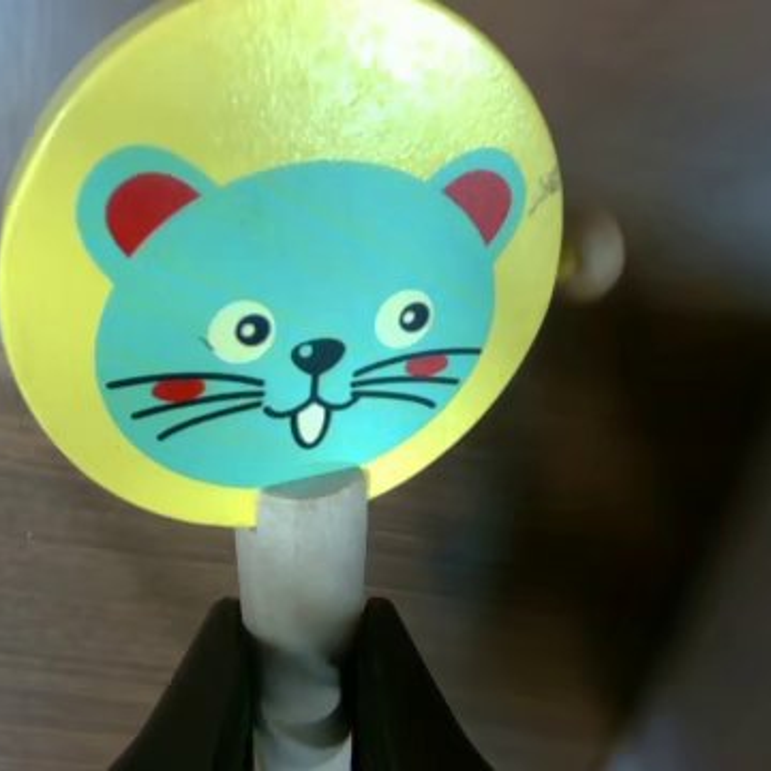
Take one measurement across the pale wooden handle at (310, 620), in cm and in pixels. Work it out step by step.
Actual span ≈ 1.4 cm
Opposite edges: (243, 620), (358, 620)
Span in the image = 358 - 243 = 115 px
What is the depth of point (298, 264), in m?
0.058
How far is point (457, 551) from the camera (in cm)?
17.7
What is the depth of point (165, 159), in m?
0.052
